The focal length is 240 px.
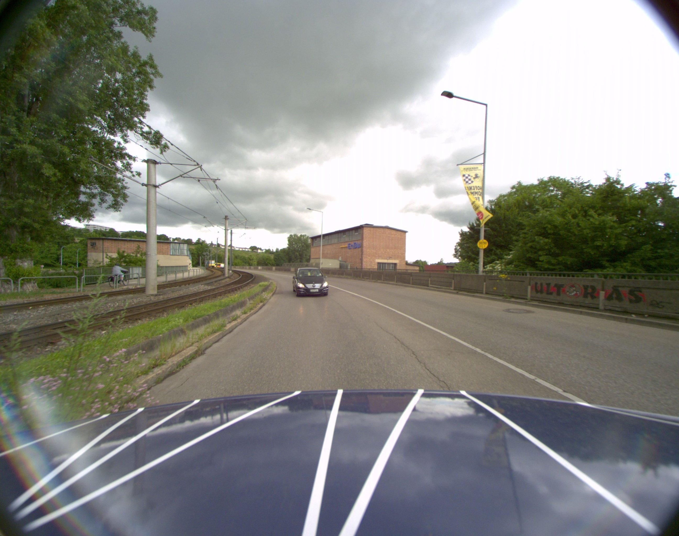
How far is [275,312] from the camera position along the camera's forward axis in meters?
9.12

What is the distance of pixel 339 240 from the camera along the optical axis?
164 feet

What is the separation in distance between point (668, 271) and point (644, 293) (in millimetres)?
8199

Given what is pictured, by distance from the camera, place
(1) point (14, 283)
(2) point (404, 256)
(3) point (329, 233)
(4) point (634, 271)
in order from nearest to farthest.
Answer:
(4) point (634, 271) → (1) point (14, 283) → (2) point (404, 256) → (3) point (329, 233)

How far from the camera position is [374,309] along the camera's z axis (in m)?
9.40

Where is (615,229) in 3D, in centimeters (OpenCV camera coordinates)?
(1296, -192, 1126)

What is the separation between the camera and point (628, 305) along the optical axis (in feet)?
20.3

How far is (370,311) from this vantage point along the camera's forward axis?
9.14 meters

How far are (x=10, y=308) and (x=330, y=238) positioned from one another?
46.7 m

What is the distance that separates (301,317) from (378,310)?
3.01 meters

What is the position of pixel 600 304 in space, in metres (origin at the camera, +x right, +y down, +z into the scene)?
(7.35, 0.96, 6.76)

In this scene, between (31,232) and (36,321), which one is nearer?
(36,321)

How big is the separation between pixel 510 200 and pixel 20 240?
116 ft

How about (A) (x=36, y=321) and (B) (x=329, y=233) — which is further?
(B) (x=329, y=233)

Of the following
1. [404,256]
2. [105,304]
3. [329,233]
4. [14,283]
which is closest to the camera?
[105,304]

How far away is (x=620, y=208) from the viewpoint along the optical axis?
12.3 meters

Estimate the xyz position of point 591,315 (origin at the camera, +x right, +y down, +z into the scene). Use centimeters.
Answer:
(707, 127, 674)

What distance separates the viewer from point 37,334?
18.8ft

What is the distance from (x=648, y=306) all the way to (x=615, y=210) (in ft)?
36.7

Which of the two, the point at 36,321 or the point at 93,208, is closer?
the point at 36,321

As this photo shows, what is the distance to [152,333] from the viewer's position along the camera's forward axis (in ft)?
16.0

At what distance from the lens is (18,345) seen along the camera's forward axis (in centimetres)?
529

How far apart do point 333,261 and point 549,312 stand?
36844 millimetres
